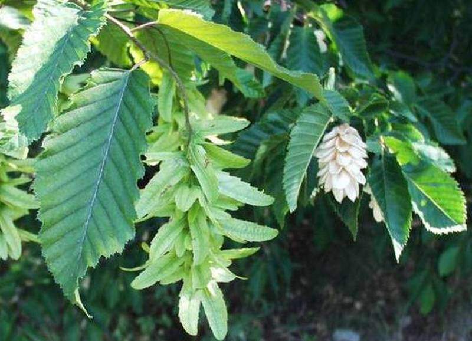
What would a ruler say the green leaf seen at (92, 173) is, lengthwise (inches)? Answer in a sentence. The maximum extent of the green leaf seen at (92, 173) is roughly 3.2 inches.
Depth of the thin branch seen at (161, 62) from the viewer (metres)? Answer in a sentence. The thin branch seen at (161, 62) has a depth from the camera of 0.472 metres.
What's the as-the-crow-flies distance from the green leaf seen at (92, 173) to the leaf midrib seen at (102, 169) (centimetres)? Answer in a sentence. As the crow flies, the green leaf seen at (92, 173) to the leaf midrib seen at (102, 169) is 0.4 centimetres.
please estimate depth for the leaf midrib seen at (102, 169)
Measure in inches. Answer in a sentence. The depth of the leaf midrib seen at (102, 169) is 17.1 inches.
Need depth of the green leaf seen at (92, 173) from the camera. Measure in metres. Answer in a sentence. The green leaf seen at (92, 173) has a depth from the camera of 0.434 metres.
